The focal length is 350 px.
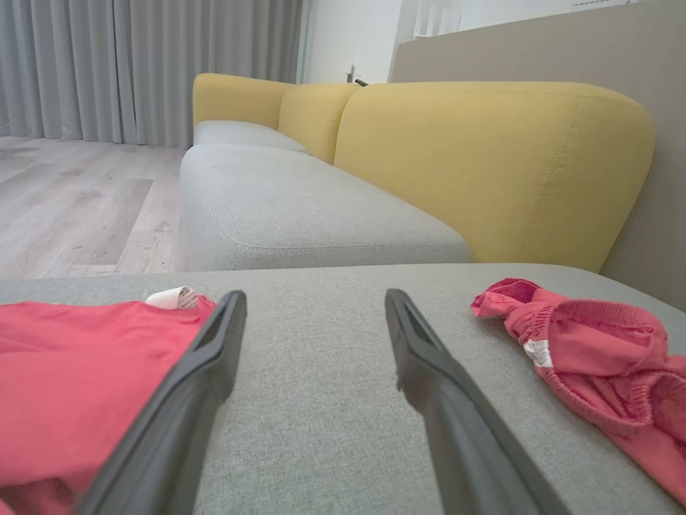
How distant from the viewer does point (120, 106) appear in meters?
2.92

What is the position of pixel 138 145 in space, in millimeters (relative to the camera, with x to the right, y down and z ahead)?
(-1859, -1026, 3056)

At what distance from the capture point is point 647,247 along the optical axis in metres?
0.81

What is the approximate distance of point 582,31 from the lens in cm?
96.0

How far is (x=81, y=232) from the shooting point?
124.7cm

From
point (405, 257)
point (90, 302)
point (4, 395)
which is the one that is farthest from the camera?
point (405, 257)

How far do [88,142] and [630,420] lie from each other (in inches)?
143.83

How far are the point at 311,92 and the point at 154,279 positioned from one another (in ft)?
6.23

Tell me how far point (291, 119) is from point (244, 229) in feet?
6.22

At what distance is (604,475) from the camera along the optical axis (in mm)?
209

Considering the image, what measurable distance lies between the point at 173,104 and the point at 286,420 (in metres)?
3.57

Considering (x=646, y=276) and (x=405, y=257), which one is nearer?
(x=405, y=257)

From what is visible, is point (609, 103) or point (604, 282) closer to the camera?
point (604, 282)

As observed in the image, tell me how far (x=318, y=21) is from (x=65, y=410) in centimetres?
327.8

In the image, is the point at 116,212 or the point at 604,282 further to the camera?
the point at 116,212

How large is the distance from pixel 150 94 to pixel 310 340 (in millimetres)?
3509

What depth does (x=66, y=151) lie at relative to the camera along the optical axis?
2436 mm

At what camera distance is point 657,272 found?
0.80 meters

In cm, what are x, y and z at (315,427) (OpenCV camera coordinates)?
(-1.6, 10.2, 20.4)

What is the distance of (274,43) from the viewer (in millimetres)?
3199

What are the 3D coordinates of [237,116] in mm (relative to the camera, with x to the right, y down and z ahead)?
(-789, -1051, 2589)

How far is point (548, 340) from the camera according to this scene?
10.48 inches

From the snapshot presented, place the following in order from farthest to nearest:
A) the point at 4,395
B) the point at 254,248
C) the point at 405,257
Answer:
the point at 405,257 → the point at 254,248 → the point at 4,395
